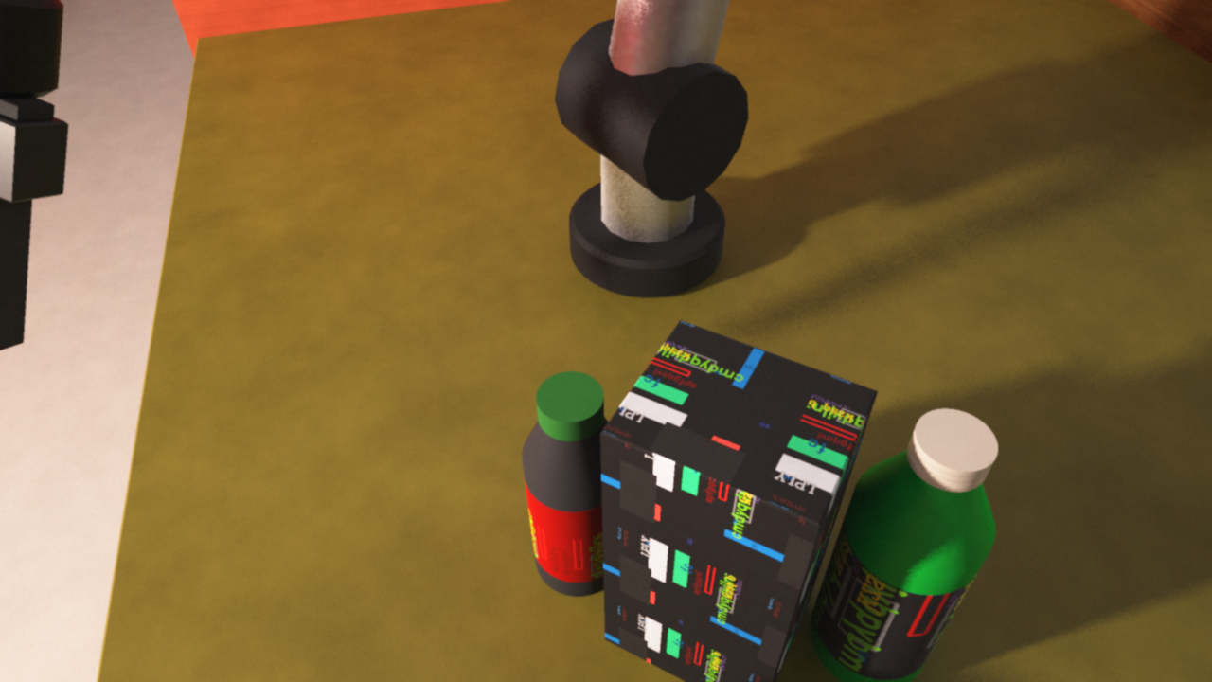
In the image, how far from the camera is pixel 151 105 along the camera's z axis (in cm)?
233.3

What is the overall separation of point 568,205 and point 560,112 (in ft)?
0.409

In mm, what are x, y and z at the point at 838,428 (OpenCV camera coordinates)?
(86, 33, 314)

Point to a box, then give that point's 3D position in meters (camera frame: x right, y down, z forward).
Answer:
(721,503), at (0.042, 0.059, 0.305)

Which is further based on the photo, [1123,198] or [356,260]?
[1123,198]

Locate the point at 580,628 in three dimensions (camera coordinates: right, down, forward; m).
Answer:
(-0.013, 0.149, 0.439)

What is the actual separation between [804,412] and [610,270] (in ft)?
0.994

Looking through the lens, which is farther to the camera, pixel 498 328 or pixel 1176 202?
pixel 1176 202

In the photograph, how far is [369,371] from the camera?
1.867ft

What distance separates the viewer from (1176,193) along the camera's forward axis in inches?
27.71

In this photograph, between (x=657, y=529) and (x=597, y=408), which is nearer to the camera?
(x=657, y=529)

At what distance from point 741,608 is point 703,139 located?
12.31 inches

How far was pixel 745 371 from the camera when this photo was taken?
1.100ft

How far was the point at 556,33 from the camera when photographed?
36.37 inches

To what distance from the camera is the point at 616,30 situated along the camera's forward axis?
0.530m

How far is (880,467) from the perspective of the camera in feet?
1.164

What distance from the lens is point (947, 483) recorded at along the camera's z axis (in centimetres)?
31.6

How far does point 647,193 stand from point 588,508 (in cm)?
25.9
